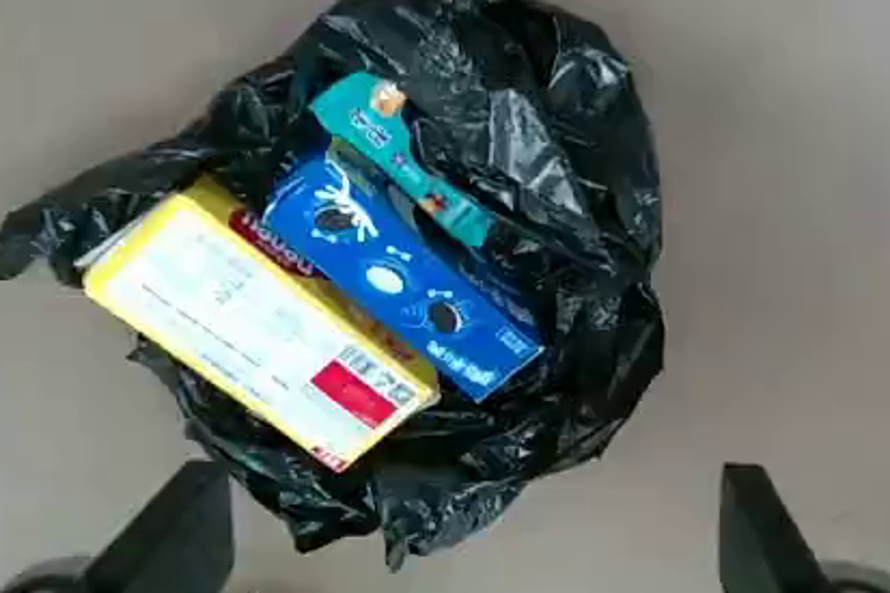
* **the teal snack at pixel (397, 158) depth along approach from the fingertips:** 0.302m.
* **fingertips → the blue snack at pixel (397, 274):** 0.323m.
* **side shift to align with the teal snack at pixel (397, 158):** Left 0.066m.
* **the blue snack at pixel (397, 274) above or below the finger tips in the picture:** Above.
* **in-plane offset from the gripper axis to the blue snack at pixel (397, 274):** Left 0.069m and down 0.028m.
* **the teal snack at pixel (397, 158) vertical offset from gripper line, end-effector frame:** Up 0.038m.
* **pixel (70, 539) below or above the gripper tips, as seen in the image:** Below.
